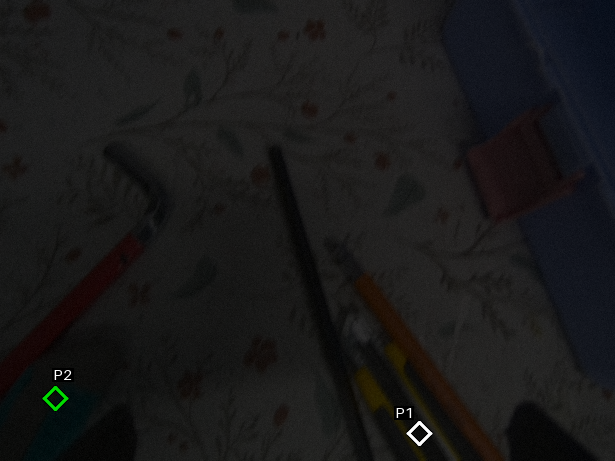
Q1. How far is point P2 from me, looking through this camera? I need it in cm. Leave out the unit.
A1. 16.4

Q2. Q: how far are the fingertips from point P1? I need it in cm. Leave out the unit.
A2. 12.1

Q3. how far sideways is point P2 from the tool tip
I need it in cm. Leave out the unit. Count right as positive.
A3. -11.4

